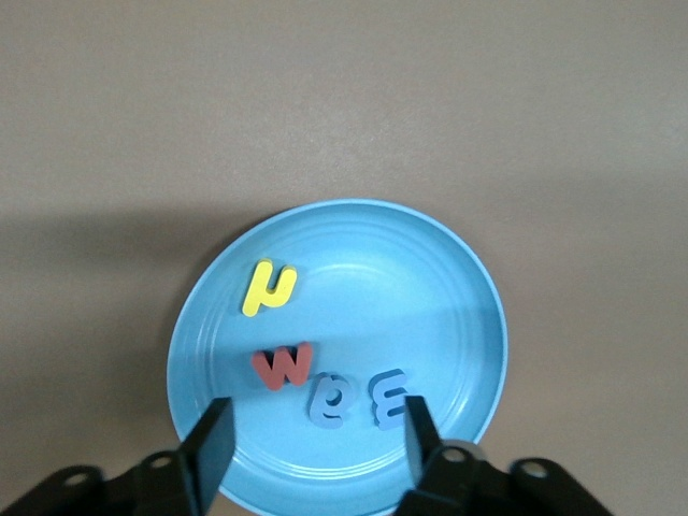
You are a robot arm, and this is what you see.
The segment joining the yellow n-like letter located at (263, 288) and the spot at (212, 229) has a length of 4.4 cm.
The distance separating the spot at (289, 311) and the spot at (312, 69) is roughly 13.9 cm.
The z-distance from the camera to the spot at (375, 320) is 25.9 cm.
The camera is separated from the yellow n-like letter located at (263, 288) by 23.4 cm.
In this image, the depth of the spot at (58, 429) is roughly 23.2 cm.
